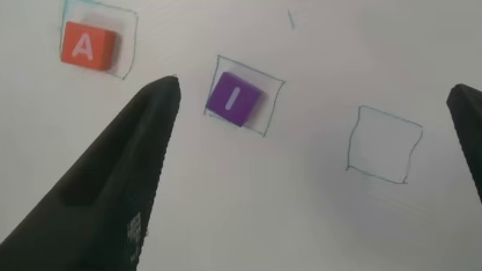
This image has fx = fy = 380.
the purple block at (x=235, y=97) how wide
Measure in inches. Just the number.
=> 1.2
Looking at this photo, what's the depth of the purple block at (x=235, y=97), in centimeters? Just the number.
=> 26.6
